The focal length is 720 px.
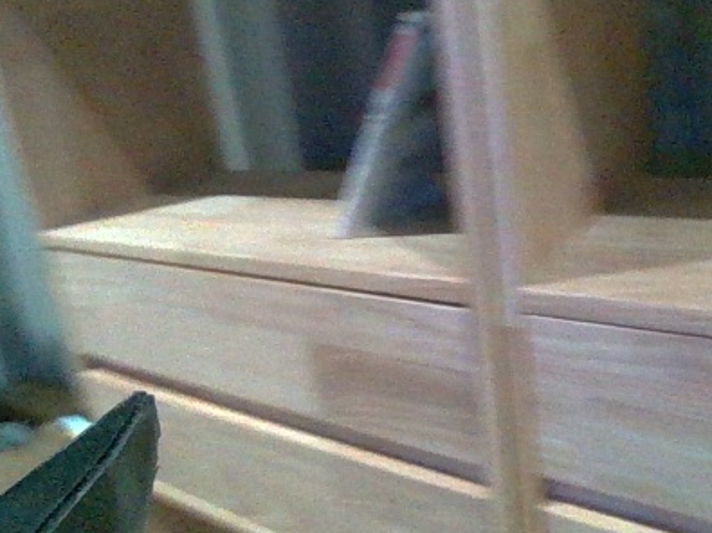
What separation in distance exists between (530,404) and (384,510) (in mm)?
209

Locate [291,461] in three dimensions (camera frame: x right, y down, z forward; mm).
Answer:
(-61, 187, 691)

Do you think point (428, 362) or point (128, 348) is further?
point (128, 348)

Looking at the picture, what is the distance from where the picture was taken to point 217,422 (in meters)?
0.744

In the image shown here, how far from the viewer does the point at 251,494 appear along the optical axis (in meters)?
0.756

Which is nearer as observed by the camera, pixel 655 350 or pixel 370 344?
pixel 655 350

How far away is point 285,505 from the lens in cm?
72.6

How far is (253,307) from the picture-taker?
25.05 inches

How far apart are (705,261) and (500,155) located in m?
0.157

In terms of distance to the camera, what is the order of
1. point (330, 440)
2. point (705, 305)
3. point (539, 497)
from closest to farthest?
point (705, 305), point (539, 497), point (330, 440)

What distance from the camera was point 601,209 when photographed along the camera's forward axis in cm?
58.7

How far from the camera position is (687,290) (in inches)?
16.70

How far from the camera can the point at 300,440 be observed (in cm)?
67.2

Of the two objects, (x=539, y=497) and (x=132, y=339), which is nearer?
(x=539, y=497)

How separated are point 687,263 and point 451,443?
0.728 feet

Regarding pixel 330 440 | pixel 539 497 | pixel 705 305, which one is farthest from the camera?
pixel 330 440

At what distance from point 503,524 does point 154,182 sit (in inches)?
23.97

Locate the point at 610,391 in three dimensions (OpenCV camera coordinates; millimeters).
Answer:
(162, 80, 452)

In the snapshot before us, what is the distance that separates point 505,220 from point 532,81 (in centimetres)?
9.2

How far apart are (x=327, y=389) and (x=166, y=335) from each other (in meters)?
0.206

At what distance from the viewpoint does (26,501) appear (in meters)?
0.077

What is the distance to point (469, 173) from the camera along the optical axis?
1.470 feet

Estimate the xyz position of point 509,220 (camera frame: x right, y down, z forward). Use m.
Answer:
(0.097, -0.029, 0.451)
